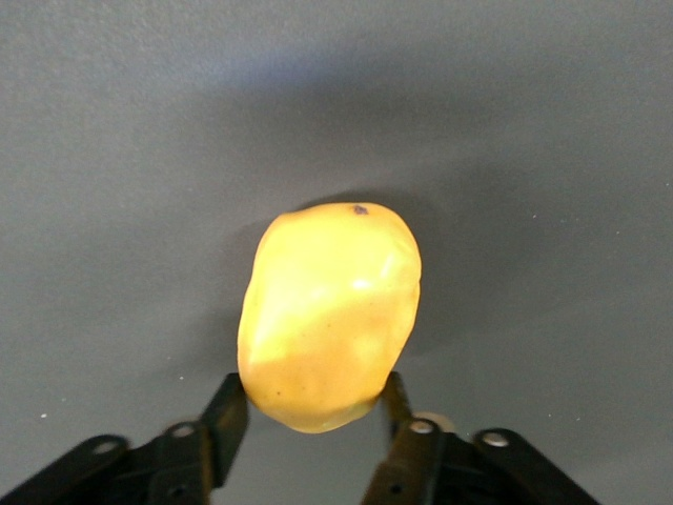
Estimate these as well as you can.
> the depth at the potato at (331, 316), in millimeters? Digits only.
126
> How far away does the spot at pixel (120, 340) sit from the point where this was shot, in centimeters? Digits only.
17.0
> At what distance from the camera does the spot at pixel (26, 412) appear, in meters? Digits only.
0.182
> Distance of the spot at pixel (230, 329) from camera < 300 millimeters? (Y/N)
Y
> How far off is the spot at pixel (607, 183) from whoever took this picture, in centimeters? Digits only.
16.2
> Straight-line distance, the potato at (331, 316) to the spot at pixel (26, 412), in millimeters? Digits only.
158
